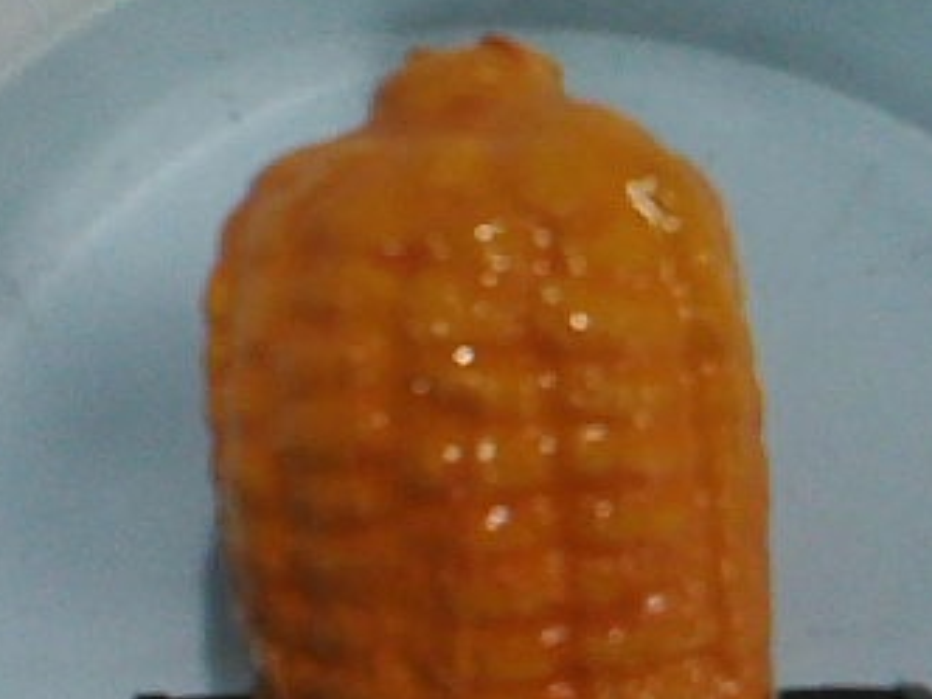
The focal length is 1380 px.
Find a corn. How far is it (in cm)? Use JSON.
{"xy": [484, 402], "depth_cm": 9.6}
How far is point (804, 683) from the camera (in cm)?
15.8
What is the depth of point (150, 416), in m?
0.157
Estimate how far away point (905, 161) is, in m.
0.157
